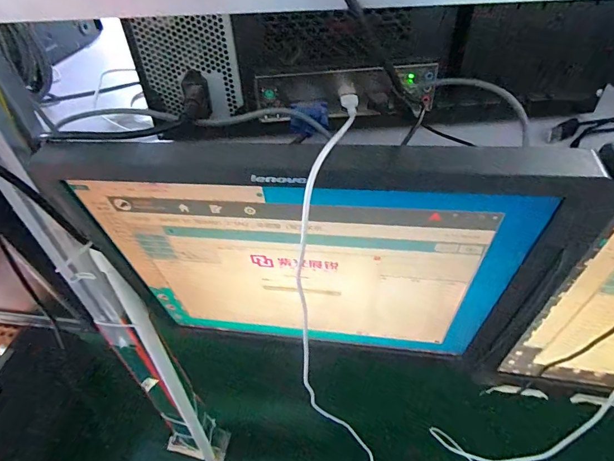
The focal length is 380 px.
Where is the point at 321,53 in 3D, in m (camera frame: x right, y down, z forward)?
(0.012, -0.146, 0.301)

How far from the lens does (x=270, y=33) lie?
0.948 ft

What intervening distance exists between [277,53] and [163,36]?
9.3 centimetres

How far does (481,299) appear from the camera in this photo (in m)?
0.339

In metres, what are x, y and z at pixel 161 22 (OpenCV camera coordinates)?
(-0.115, -0.165, 0.280)

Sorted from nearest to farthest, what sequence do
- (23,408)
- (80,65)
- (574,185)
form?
(574,185)
(80,65)
(23,408)

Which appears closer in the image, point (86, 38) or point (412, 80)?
point (412, 80)

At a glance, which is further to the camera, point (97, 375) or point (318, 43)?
point (97, 375)

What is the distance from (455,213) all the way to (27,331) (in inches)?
31.00

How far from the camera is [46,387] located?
711mm

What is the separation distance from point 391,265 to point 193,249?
0.555 feet

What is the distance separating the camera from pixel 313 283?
1.163 ft

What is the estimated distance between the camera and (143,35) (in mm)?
285

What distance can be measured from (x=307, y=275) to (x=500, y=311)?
17.1 cm

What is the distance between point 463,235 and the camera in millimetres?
273

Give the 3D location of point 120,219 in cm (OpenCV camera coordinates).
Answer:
(-15.6, -1.0, 30.7)

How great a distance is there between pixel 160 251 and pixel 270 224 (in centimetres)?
12.2

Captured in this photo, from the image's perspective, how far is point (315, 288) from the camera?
36.2cm

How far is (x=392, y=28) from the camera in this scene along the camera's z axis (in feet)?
0.955

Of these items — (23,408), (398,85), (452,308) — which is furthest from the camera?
(23,408)

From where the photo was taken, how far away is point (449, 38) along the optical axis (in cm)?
29.9

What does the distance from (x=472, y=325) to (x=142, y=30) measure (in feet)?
1.298

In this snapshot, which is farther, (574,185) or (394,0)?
(574,185)
